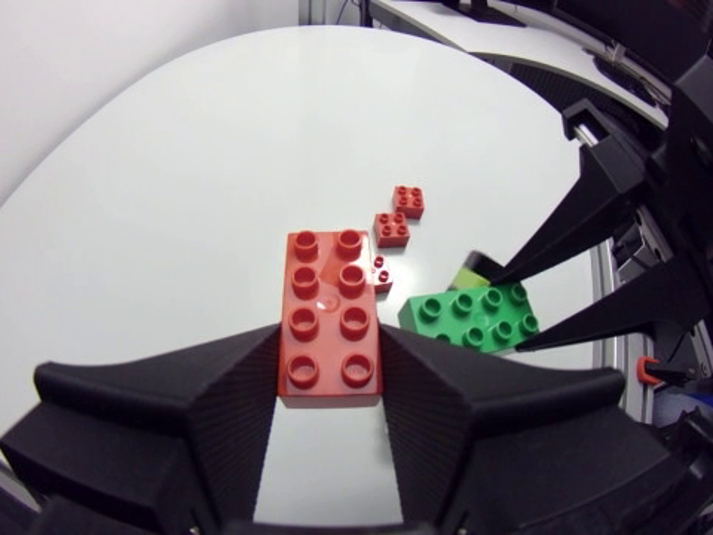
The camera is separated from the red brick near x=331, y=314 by 4.2 in.
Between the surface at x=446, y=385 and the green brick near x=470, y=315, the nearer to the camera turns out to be the surface at x=446, y=385.
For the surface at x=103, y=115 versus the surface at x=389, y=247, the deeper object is the surface at x=103, y=115.
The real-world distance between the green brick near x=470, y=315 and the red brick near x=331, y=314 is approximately 2.5 in.
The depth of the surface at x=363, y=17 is 42.3 in.
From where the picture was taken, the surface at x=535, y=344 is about 5.1 in away.
